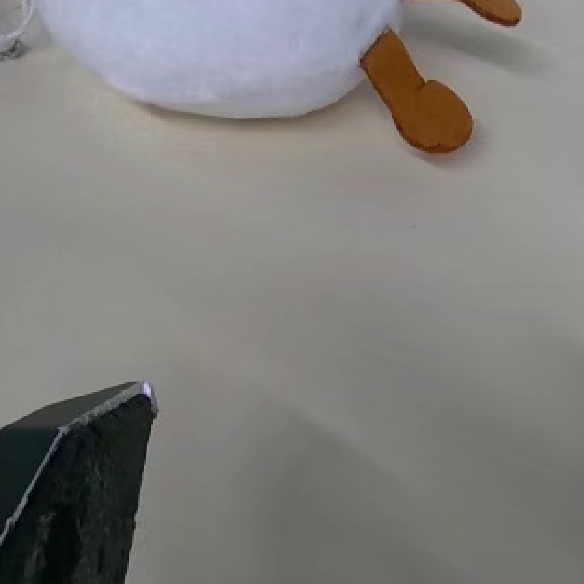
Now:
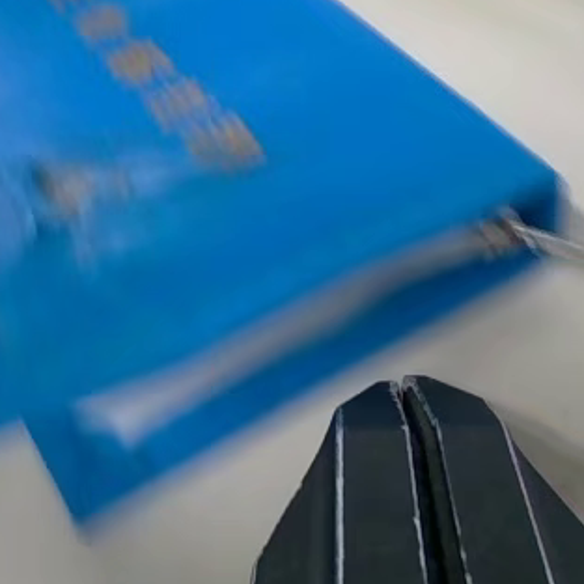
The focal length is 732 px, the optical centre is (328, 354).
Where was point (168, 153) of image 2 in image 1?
out of view
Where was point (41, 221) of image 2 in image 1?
out of view
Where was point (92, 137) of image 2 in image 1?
out of view
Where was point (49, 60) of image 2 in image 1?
out of view
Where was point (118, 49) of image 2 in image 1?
out of view
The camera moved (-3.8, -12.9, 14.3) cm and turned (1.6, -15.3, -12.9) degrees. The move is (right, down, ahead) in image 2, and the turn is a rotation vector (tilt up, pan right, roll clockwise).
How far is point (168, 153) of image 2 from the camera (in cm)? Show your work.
Same point in image 1: out of view, so can't triangulate
Depth ≈ 12.3 cm
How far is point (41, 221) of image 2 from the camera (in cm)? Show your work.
Same point in image 1: out of view, so can't triangulate
Depth ≈ 11.4 cm
